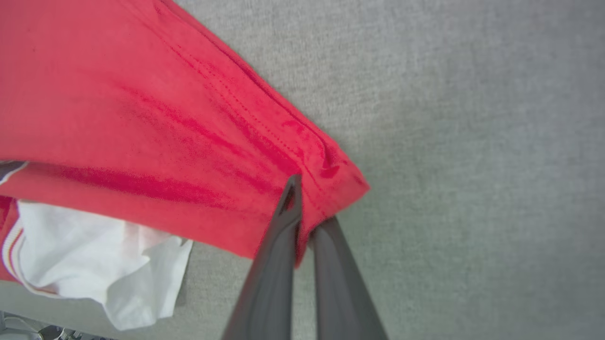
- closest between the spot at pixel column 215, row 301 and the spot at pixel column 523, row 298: the spot at pixel column 523, row 298
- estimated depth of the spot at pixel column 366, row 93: 4.6 inches
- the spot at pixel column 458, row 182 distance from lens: 4.3 inches
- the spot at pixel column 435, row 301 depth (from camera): 4.4 inches
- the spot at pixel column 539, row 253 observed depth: 4.0 inches
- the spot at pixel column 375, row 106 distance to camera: 4.5 inches
